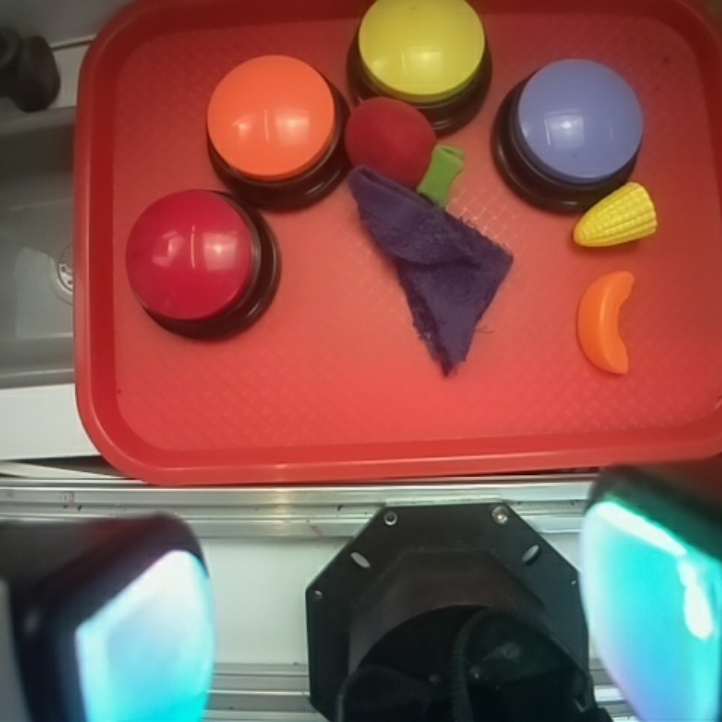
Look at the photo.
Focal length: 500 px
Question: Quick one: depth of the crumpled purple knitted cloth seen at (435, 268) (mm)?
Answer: Estimated at 273 millimeters.

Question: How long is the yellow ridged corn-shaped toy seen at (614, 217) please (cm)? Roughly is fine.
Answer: 5 centimeters end to end.

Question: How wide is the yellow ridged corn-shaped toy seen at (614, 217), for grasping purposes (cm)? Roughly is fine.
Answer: Around 3 centimeters, I'd say.

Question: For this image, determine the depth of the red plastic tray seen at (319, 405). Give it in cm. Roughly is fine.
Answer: 29 centimeters from the camera.

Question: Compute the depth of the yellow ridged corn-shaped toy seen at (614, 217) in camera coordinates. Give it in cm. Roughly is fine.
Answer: It's roughly 27 centimeters from the lens.

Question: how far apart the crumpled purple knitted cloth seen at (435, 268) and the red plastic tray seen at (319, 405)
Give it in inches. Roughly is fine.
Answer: Approximately 4 inches.

